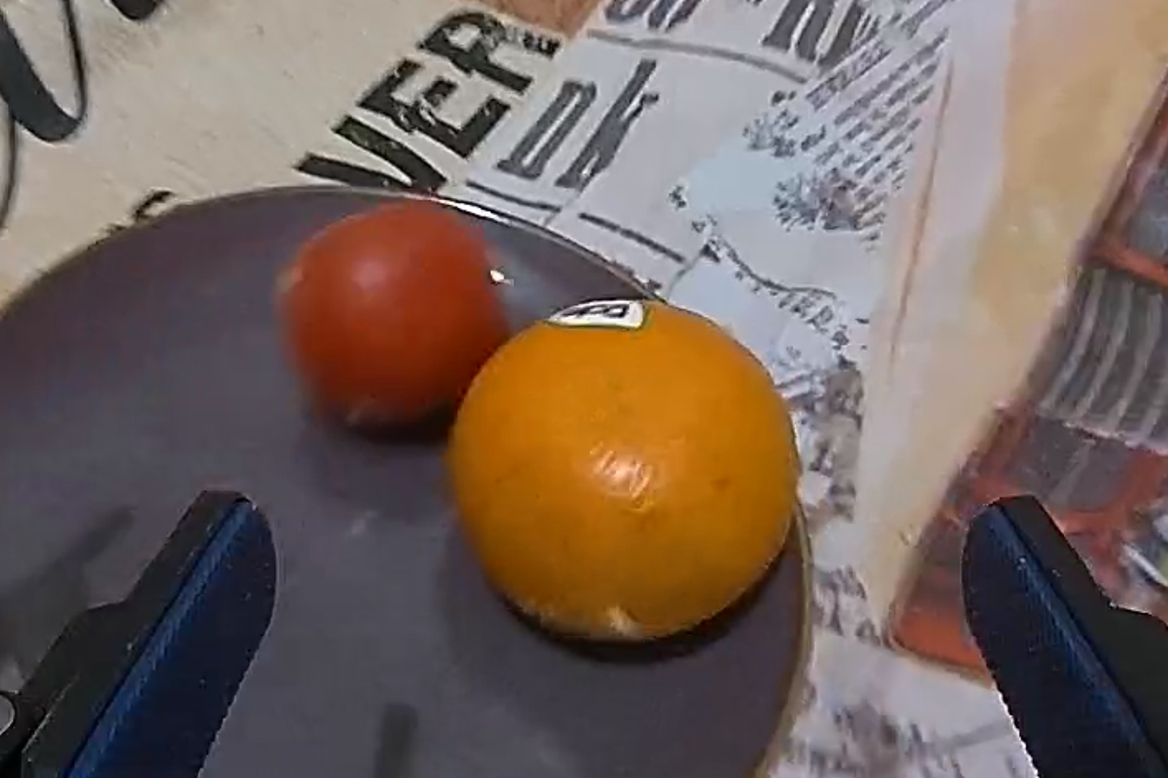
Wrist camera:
If the left half of the photo were blacked out, could you still see the red tomato at column 390, row 308?
no
On a mirror-reversed display of this view, which side of the red tomato at column 390, row 308 would the orange at column 620, row 450 show up on, right or left?
left
